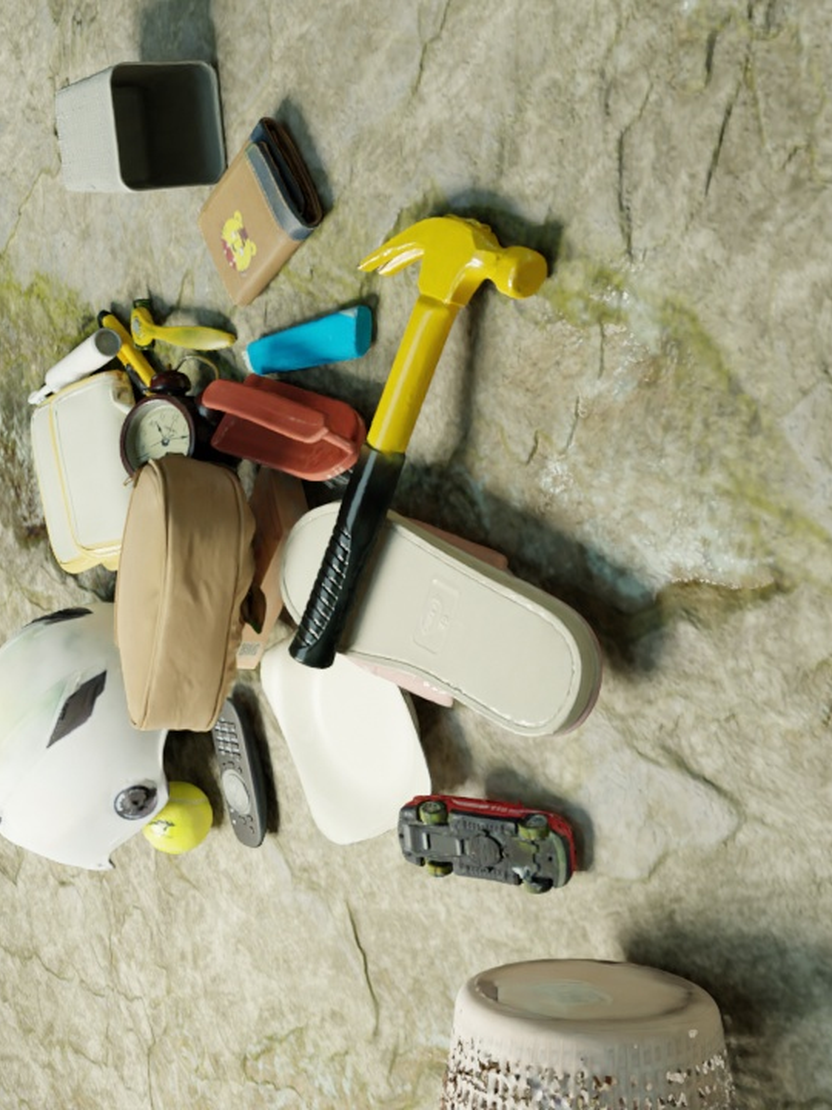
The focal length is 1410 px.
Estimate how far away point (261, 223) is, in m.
1.00
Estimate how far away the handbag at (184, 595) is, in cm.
104.9
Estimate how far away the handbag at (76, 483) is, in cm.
122.7
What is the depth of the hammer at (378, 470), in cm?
89.2
